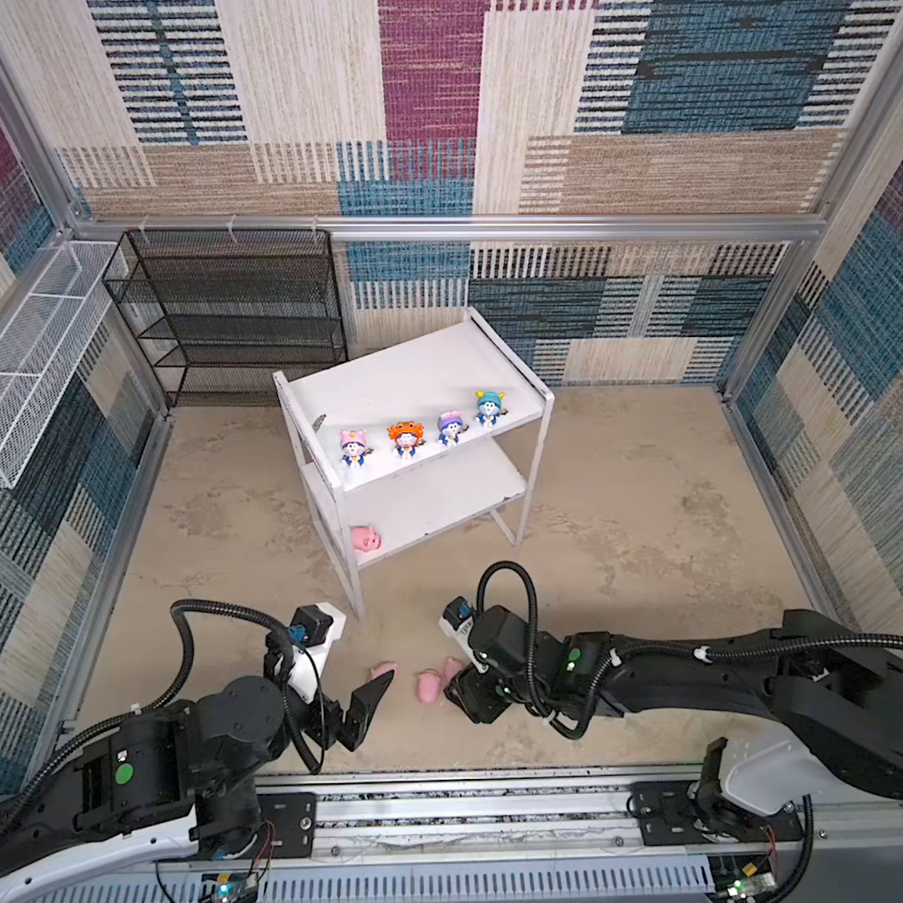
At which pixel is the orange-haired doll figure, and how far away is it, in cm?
(406, 436), 67.1 cm
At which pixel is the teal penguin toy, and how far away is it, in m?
(489, 404), 0.701 m
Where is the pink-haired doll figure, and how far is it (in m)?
(353, 448), 0.666 m
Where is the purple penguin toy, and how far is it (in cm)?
(450, 424), 68.3 cm
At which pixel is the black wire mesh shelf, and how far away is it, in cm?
(215, 314), 111.9 cm
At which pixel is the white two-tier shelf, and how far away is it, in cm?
(409, 437), 67.2 cm
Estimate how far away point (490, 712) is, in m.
0.746
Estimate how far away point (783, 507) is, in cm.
110.3
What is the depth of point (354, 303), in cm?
111.6
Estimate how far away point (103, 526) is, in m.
1.053
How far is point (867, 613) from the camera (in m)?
0.907
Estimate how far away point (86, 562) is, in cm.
99.8
